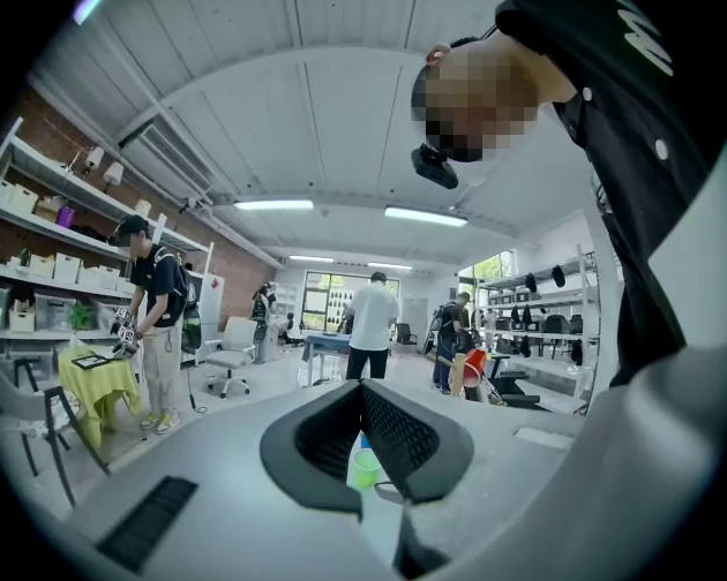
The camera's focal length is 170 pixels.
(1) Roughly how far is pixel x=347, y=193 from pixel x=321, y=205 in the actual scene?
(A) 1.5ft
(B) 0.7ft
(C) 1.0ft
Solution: A
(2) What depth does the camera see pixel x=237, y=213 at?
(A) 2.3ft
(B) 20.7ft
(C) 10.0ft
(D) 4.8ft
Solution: C
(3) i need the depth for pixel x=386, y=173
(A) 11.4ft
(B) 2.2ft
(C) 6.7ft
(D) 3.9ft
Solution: C
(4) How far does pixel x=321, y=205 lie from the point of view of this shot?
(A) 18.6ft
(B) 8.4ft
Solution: B
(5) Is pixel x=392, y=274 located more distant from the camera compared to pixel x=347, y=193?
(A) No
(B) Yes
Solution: B
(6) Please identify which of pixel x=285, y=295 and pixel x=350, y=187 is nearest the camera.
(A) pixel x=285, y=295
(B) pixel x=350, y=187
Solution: B
